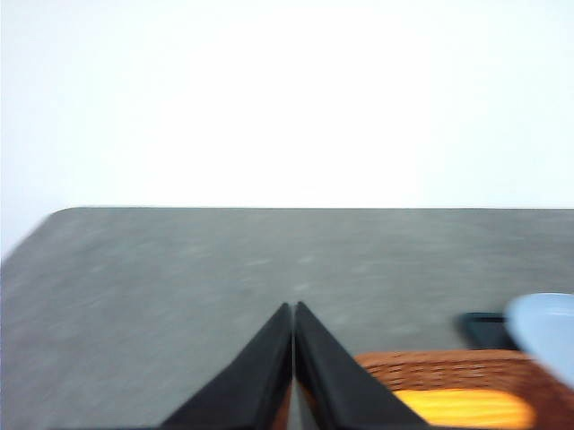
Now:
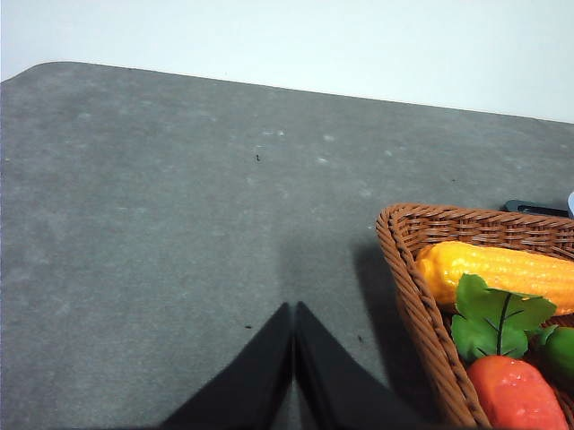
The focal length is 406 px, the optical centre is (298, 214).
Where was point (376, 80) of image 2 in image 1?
[344, 193]
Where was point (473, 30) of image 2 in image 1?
[421, 147]
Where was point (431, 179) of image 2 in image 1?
[396, 295]
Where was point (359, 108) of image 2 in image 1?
[332, 221]
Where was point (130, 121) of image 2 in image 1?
[134, 269]
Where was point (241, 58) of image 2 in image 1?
[226, 188]
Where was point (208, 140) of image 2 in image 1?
[202, 279]
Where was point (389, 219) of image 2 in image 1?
hidden
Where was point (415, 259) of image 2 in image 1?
hidden
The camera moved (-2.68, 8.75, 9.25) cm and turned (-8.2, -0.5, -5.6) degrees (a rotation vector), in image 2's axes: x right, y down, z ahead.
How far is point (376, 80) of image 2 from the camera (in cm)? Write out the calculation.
Same point in image 1: (344, 193)
Lens distortion: small
Corrected for the turn = (344, 193) rotated by (8.2, 0.5, 5.6) degrees = (353, 139)
Shift in y = 139 - 80 = 59 px
Pixels from centre = 139 - 214 = -75 px
Depth = (focal length · move down - pixels from centre · move ahead) / shift = (406 · 8.75 - (-75) · 9.25) / 59 = (3552.5 - (-693.75)) / 59 = 4246.25 / 59 = 72.0 cm
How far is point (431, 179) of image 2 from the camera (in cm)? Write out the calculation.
Same point in image 1: (396, 295)
Lens distortion: small
Corrected for the turn = (396, 295) rotated by (8.2, 0.5, 5.6) degrees = (392, 245)
Shift in y = 245 - 179 = 66 px
Pixels from centre = 245 - 214 = 31 px
Depth = (focal length · move down - pixels from centre · move ahead) / shift = (406 · 8.75 - 31 · 9.25) / 66 = (3552.5 - 286.75) / 66 = 3265.75 / 66 = 49.5 cm
